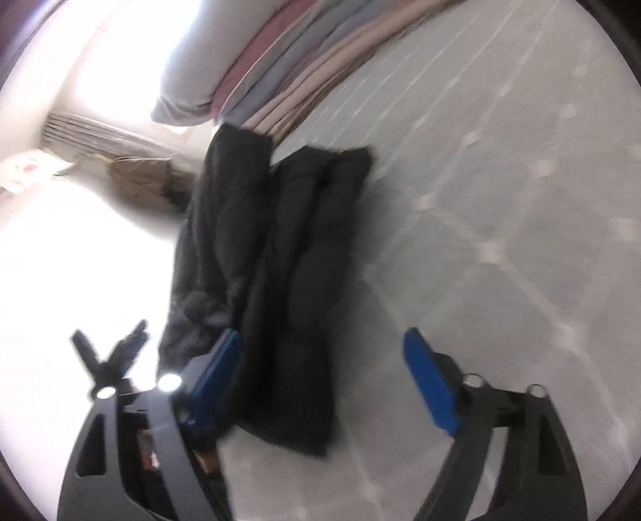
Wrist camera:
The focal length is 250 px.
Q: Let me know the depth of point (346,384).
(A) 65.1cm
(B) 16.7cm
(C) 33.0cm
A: B
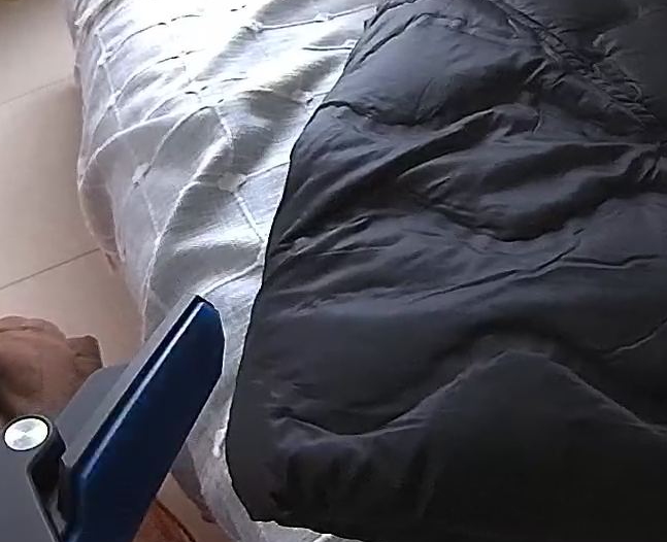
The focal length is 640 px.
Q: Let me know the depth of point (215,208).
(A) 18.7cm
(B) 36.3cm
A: B
